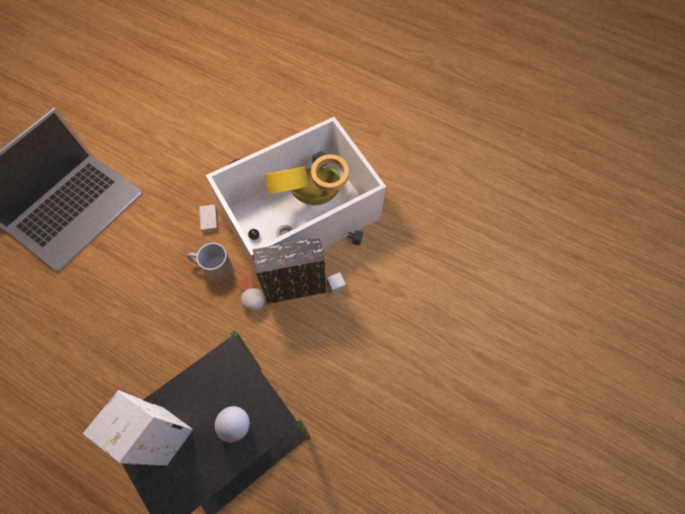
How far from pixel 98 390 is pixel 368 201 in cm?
81.0

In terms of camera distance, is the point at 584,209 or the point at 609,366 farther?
the point at 584,209

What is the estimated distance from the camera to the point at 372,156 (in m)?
1.46

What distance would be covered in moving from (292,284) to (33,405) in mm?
679

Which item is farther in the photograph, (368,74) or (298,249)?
(368,74)

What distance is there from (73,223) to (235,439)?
88.8 centimetres

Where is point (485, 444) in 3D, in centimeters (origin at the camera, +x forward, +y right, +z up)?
(112.1, 33.8, -44.1)

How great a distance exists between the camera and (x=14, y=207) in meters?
1.30

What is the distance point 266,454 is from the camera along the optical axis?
1.10 metres

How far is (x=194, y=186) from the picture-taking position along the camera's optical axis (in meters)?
1.40

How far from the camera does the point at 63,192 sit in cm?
136.9

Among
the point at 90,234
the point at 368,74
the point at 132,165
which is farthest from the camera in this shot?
the point at 368,74

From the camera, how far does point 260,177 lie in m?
1.33

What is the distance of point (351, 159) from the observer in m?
1.31

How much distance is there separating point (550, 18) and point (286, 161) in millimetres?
1154

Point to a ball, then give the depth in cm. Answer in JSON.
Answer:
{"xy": [253, 300], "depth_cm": 119.6}

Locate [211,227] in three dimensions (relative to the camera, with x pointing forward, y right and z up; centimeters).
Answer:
(131.8, -36.2, 8.2)

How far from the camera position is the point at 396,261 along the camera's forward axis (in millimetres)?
1312

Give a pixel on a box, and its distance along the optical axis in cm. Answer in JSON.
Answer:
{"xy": [290, 270], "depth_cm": 108.5}
